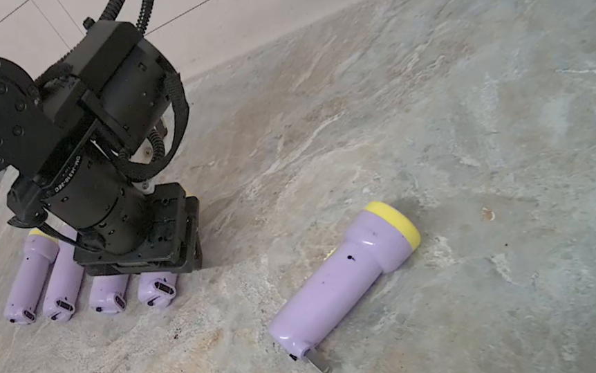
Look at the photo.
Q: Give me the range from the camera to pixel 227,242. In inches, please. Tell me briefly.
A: Depth: 18.4 inches.
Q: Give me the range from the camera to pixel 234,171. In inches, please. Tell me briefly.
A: Depth: 20.7 inches.
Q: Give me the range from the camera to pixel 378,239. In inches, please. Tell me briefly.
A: Depth: 14.3 inches.
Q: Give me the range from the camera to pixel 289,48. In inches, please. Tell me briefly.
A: Depth: 24.6 inches.
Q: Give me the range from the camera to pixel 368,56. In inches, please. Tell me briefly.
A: Depth: 21.7 inches.
